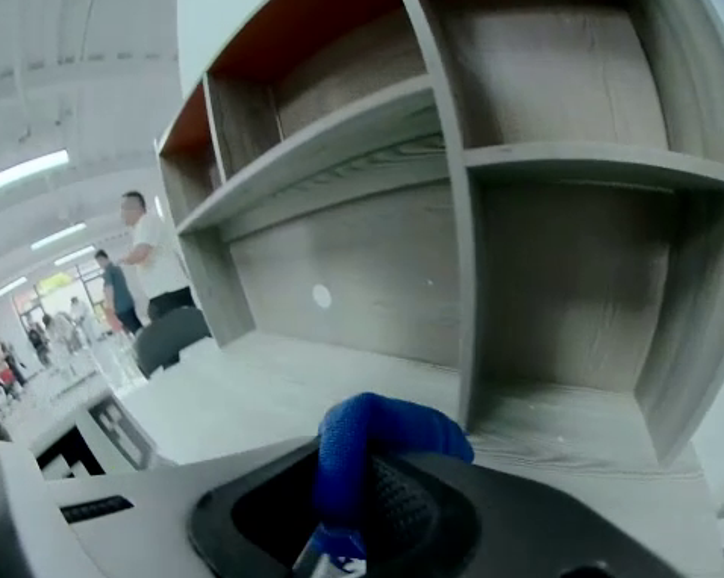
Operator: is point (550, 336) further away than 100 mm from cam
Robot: Yes.
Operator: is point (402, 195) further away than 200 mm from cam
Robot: Yes.
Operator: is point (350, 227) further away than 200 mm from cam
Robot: Yes.
